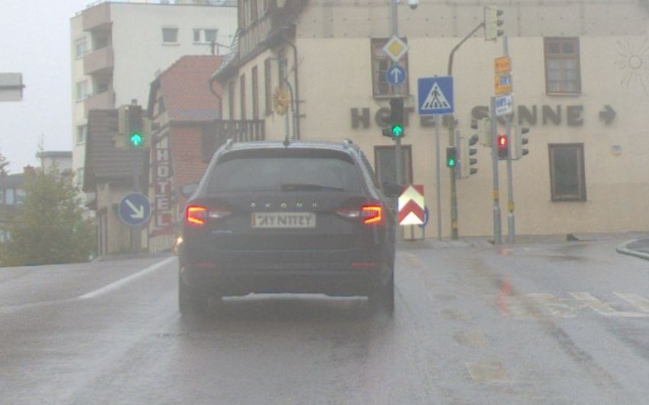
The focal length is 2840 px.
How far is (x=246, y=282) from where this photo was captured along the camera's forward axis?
22.3 m

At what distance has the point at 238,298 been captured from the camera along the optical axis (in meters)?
22.3

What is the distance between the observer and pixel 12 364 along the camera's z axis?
18.3 meters

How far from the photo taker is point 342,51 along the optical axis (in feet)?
262

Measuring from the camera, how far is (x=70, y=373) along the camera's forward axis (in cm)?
1721

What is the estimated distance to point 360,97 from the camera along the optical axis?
7981 cm

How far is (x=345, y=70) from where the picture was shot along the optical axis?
7983 centimetres
